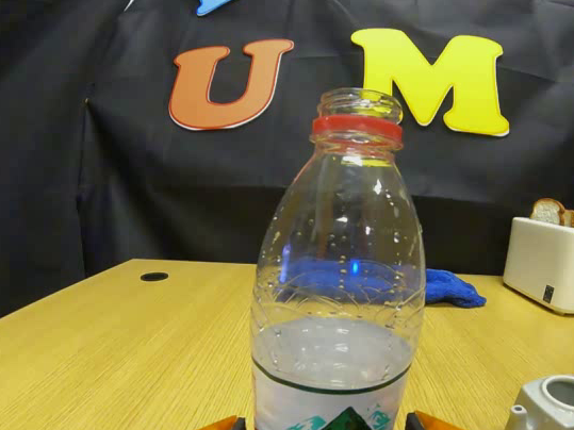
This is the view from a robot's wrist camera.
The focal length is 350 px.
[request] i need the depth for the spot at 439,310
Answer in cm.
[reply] About 39.1 centimetres from the camera.
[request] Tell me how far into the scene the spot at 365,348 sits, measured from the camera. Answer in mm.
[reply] I'd say 85 millimetres.
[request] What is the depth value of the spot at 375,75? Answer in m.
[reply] Depth: 0.582 metres.
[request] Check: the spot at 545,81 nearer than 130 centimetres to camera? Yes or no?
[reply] yes
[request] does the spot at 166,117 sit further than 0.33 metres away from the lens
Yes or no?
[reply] yes
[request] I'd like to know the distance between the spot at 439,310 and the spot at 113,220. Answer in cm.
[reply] Close to 67.1 centimetres.
